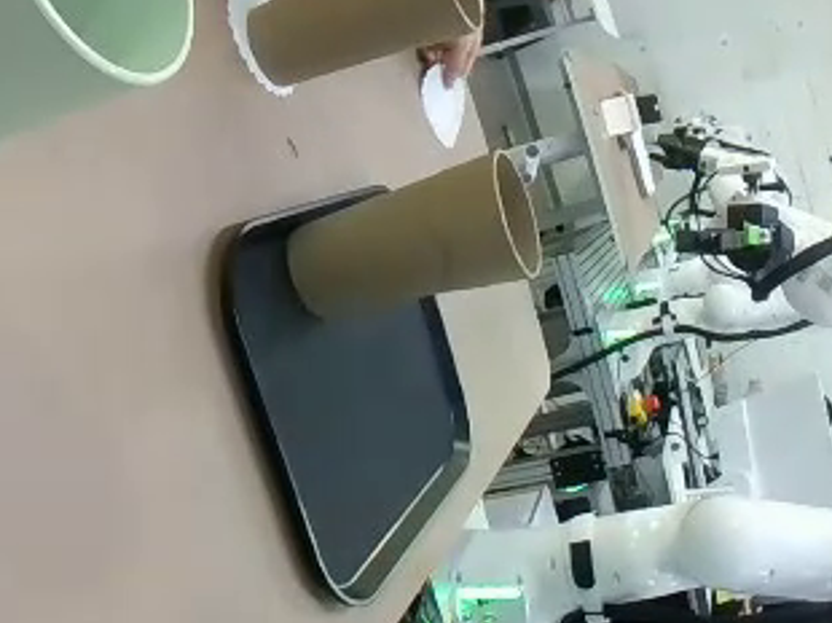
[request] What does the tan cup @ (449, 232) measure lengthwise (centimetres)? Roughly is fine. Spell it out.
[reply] seventeen centimetres
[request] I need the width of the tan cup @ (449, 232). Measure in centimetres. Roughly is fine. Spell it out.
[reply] seven centimetres
